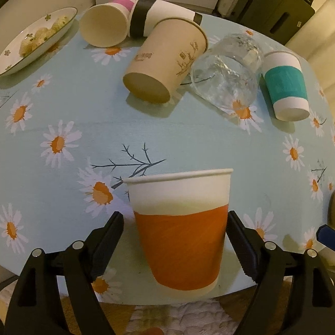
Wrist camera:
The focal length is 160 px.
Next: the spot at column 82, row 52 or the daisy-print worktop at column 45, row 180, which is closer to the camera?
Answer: the daisy-print worktop at column 45, row 180
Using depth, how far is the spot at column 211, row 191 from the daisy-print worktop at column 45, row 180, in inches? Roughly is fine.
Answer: 6 inches
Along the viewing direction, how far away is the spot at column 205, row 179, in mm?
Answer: 83 millimetres
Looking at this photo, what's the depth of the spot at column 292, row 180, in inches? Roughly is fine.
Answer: 7 inches
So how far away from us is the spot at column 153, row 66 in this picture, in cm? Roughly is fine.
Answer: 11 centimetres
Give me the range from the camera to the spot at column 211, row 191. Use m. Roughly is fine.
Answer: 0.09 metres
